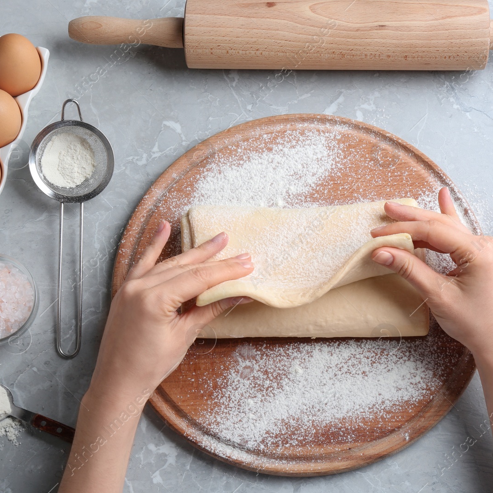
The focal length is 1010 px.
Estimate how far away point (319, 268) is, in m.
0.852
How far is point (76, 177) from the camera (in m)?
0.891
